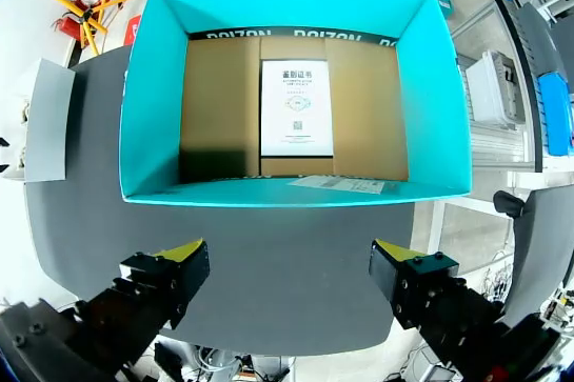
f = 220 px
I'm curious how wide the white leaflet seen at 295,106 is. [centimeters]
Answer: Close to 11.2 cm.
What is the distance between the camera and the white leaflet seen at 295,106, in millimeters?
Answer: Its depth is about 347 mm.
